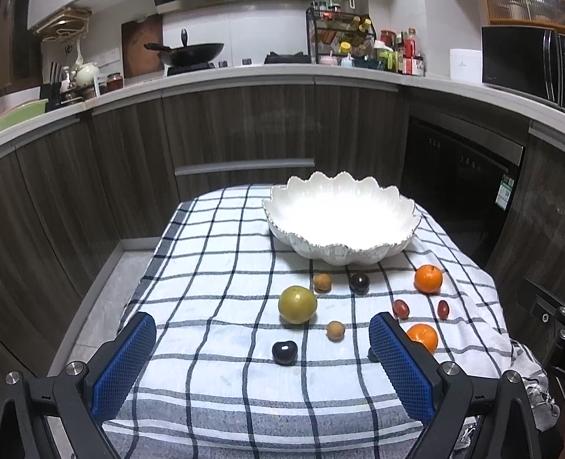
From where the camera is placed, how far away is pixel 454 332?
0.901 feet

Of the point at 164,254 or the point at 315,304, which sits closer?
the point at 315,304

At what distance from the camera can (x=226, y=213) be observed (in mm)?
555

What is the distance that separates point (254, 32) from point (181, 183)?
38.13 inches

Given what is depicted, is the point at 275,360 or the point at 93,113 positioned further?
the point at 93,113

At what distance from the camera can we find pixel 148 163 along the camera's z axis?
967 millimetres

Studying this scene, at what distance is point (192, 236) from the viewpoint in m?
0.476

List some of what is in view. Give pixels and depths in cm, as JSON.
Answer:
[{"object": "green round fruit", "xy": [297, 304], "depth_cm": 29.3}, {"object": "checked cloth", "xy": [223, 274], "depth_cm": 39.3}, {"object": "black fruit", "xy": [285, 353], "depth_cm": 25.6}]

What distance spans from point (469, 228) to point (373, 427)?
69.8 cm

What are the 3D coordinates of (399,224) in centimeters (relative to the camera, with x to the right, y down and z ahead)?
(22.2, -1.0, 45.3)

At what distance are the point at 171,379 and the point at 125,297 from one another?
89.4 cm

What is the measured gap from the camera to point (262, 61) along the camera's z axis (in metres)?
1.251

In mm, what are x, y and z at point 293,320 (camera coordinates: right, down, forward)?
(14, 108, 294)

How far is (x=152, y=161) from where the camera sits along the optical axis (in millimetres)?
967

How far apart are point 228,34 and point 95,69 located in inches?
31.59

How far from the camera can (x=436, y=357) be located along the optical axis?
24.7 centimetres

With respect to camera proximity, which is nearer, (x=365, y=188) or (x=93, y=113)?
(x=365, y=188)

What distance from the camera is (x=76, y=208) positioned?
785mm
